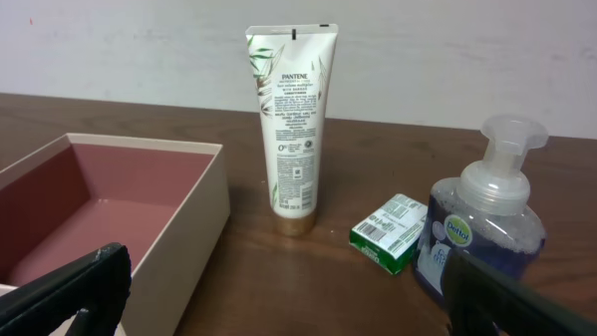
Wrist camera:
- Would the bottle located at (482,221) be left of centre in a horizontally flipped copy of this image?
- yes
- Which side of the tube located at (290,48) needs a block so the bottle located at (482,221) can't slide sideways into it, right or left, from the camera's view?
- right
